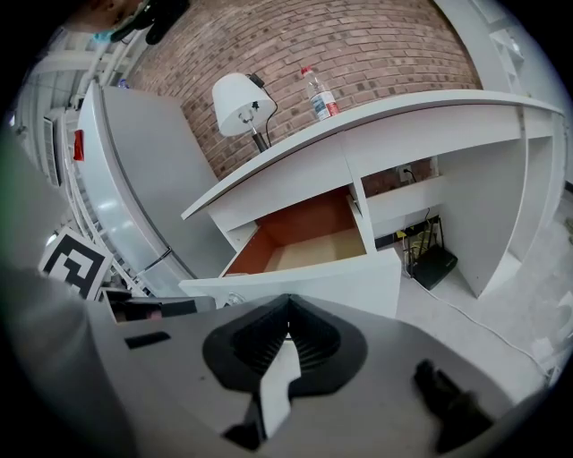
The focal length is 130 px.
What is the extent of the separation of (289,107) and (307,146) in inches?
25.43

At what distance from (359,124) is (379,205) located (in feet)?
1.776

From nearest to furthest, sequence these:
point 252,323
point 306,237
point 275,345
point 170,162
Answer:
point 252,323, point 275,345, point 306,237, point 170,162

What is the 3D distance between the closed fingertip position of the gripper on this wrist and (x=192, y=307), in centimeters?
10.9

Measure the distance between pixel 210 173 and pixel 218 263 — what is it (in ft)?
1.743

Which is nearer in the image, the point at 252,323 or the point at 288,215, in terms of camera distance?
the point at 252,323

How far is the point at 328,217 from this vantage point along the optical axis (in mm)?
356

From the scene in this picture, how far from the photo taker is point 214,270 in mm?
530

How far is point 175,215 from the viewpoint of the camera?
436 mm

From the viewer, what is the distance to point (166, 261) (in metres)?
0.355

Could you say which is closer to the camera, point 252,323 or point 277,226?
point 252,323

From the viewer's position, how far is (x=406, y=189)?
20.08 inches

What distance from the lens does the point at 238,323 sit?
6.0 centimetres

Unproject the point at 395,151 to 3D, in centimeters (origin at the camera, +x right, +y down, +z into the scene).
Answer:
(16.3, -11.8, 16.2)

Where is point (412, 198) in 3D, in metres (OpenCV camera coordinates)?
(0.597, -0.144, 0.520)

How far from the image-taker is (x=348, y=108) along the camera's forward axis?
0.541 metres

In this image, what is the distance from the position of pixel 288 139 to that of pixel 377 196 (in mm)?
596

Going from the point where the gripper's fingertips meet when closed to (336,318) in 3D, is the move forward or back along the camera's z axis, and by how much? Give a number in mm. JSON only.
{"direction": "back", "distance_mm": 41}

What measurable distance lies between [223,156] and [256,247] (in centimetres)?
69.6

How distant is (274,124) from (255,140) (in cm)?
31.6

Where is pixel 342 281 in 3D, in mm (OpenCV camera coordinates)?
(44, 45, 104)

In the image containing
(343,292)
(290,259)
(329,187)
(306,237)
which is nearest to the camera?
(343,292)

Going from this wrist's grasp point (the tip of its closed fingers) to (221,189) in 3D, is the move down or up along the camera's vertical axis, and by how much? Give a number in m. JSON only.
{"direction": "up", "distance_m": 0.111}

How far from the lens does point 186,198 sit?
51.0cm

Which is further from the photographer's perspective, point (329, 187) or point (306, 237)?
point (306, 237)

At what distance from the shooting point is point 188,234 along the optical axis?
47.2 cm

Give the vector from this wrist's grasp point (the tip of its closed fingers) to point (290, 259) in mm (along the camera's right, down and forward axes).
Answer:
(9, 36, 260)
